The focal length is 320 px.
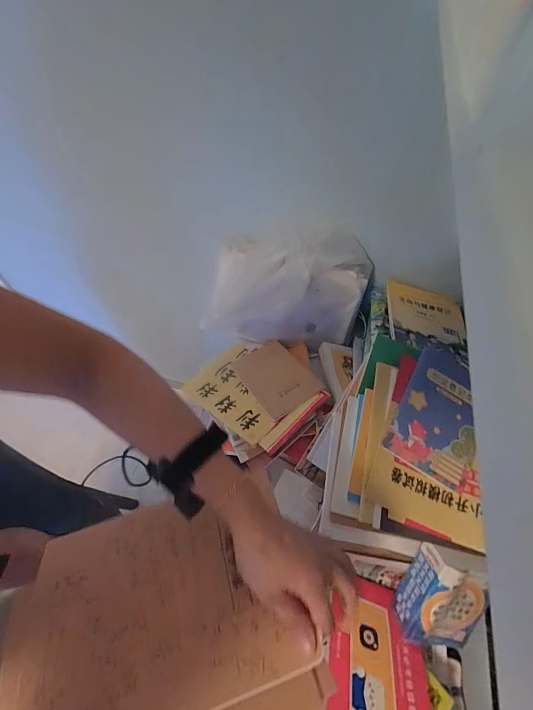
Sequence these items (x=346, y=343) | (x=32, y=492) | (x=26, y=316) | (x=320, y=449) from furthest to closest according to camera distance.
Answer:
(x=346, y=343)
(x=32, y=492)
(x=320, y=449)
(x=26, y=316)

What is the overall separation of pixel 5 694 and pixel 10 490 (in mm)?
438

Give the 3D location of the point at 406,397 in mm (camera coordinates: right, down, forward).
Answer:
(233, 71, 534)

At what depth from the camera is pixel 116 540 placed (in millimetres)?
345

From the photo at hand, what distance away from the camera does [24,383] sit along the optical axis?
0.270m

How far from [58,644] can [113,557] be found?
73 mm

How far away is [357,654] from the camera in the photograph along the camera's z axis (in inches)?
17.52

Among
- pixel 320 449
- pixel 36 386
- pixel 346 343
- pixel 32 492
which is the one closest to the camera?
pixel 36 386

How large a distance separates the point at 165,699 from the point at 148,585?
0.084 metres

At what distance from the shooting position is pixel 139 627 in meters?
0.293

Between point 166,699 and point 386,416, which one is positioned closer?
point 166,699

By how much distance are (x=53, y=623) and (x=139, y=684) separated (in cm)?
10.1

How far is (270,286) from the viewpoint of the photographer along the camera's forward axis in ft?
2.304

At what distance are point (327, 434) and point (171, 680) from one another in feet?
1.205

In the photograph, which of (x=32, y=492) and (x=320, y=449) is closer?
(x=320, y=449)

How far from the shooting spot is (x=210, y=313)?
74.0cm

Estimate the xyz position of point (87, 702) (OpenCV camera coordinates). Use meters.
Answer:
(-0.145, 0.283, 0.261)

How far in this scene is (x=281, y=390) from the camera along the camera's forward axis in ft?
2.331

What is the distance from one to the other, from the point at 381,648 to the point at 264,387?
1.549ft

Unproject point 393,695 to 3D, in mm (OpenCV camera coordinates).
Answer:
(165, 444, 419)

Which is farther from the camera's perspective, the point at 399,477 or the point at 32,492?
the point at 32,492

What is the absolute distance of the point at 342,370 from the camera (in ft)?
2.481

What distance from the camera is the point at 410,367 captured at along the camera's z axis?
559 mm
